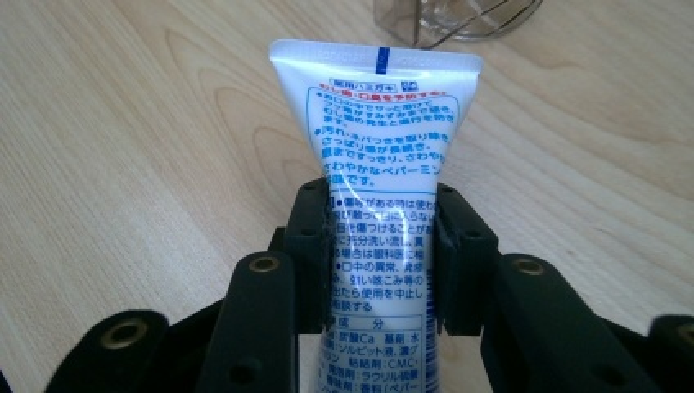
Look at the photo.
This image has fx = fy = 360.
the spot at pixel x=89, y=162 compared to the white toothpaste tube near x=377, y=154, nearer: white toothpaste tube near x=377, y=154
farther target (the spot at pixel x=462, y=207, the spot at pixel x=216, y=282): spot at pixel x=216, y=282
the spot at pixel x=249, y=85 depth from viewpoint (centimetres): 17
